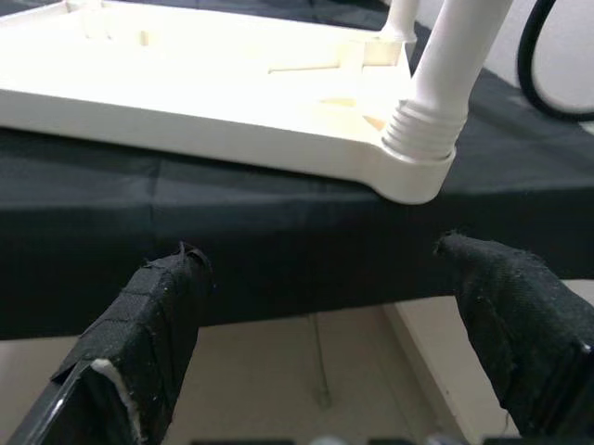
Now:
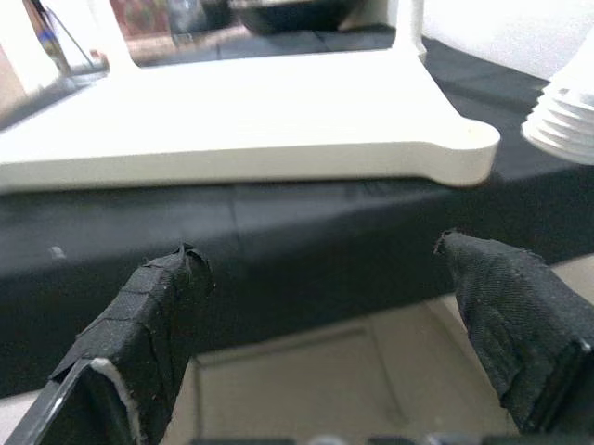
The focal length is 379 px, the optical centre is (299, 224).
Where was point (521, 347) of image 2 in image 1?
on the gripper
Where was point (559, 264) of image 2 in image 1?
hidden
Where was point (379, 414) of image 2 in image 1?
[306, 399]
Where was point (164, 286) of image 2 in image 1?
on the gripper
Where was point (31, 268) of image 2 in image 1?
out of view
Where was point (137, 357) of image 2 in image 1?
on the gripper
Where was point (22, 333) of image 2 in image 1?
out of view
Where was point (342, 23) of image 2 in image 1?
out of view
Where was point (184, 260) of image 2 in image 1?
on the gripper
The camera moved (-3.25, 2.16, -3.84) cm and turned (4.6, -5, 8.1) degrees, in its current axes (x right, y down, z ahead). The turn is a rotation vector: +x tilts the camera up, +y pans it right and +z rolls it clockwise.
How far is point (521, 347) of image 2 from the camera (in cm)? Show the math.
Same point in image 1: it moves with the camera, so can't triangulate
Depth by eye ~ 7.2 cm
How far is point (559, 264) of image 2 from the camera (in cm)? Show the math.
Same point in image 1: hidden, so can't triangulate
Depth by eye ~ 33.3 cm
